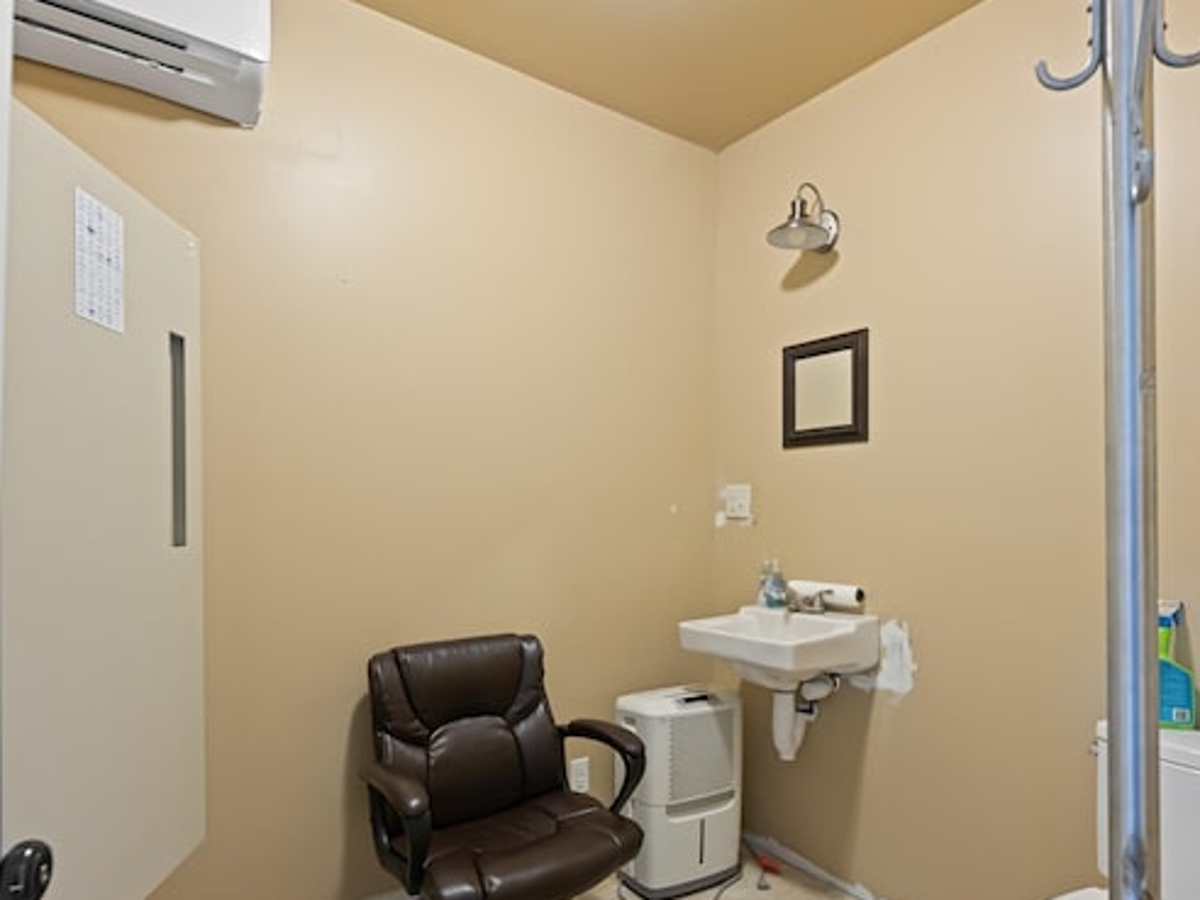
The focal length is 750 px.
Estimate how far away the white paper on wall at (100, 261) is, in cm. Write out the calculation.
Opposite edges: (100, 200), (100, 327)
Real size ≈ 20.7 cm
Apparent size = 327 - 200 = 127 px
Distance from the camera = focal length × real size / apparent size = 750 × 20.7 / 127 = 122.2 cm
